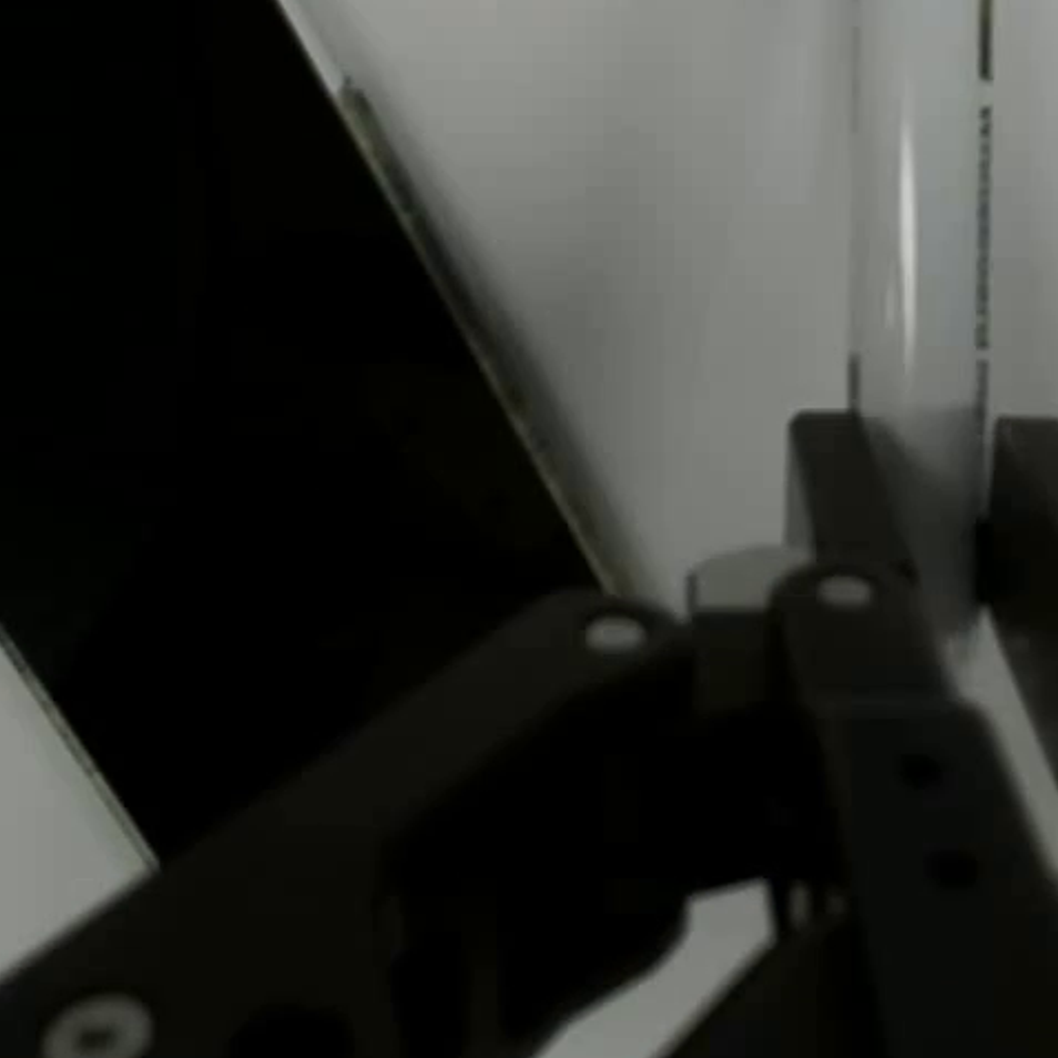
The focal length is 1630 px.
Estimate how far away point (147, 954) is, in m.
0.089
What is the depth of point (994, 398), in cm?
21.4
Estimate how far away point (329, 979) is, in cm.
8.8
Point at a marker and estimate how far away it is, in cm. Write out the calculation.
Position in the image: (930, 242)
Endpoints: (856, 79), (989, 81)
Apparent span = √((989 - 856)² + (81 - 79)²) = 133 px
True span ≈ 1.4 cm
Depth = focal length · true span / apparent span = 1630 · 1.4 / 133 = 17.2 cm
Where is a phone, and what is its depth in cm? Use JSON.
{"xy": [12, 114], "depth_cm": 19.5}
